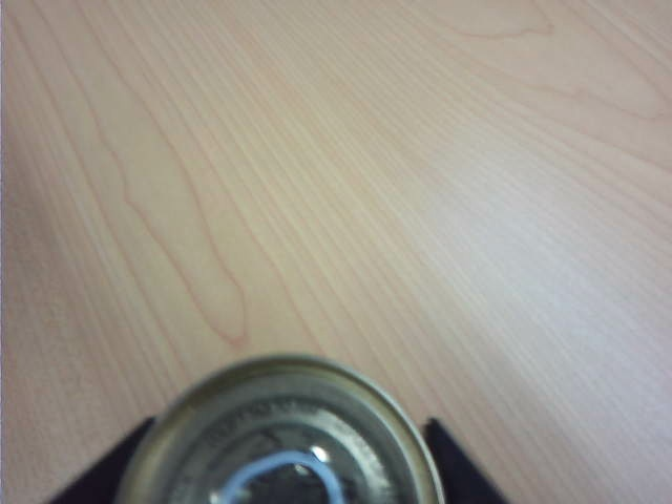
From the viewpoint of this photo, the spot at pixel (426, 91) is 225 mm away.
The direct distance between the spot at pixel (629, 121) and the spot at pixel (575, 303) works out to 94 mm.
The image puts the spot at pixel (513, 294) at a depth of 175 mm.
The estimated depth of the spot at pixel (243, 354) from the camera is 169 mm.
The image puts the spot at pixel (629, 121) at a depth of 209 mm.
